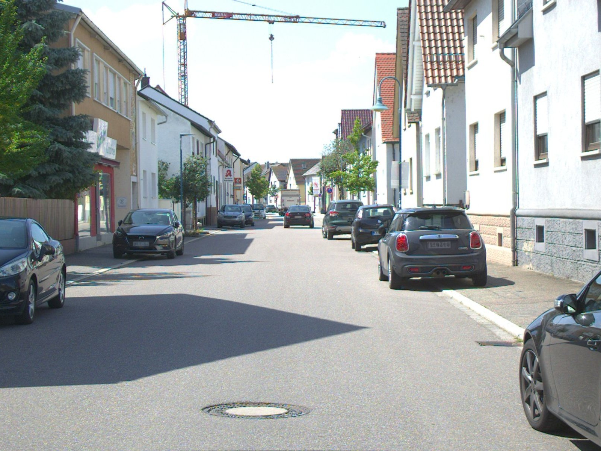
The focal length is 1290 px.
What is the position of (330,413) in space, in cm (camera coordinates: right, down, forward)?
(22, 136, 940)

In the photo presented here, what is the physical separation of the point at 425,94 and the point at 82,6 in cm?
1353

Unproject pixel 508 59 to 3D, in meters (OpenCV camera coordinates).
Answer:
(4.86, -3.86, 30.14)

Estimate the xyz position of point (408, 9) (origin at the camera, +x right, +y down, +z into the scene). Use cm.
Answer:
(463, -920, 5542)

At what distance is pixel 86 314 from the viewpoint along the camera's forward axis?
1814 centimetres

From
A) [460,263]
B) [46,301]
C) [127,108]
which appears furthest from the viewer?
[127,108]

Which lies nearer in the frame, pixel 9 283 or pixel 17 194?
pixel 9 283

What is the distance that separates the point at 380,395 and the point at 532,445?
2145 mm

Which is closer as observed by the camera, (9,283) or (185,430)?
(185,430)

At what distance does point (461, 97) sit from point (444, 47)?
71.4 inches

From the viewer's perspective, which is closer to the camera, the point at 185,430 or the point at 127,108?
the point at 185,430

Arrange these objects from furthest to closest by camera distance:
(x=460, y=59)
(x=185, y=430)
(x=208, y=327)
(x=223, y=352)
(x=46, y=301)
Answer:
(x=460, y=59) → (x=46, y=301) → (x=208, y=327) → (x=223, y=352) → (x=185, y=430)

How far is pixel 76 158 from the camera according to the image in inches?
1323

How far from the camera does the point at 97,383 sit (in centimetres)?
1090

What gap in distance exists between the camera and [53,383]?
36.3 feet

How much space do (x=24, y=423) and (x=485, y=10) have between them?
88.0ft

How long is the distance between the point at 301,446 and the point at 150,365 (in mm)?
4327

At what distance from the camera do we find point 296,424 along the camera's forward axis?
8831 millimetres

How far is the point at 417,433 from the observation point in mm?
8617

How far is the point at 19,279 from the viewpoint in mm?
16356

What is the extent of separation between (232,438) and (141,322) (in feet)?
27.9

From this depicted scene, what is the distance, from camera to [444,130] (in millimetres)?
42813

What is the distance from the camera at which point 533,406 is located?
340 inches
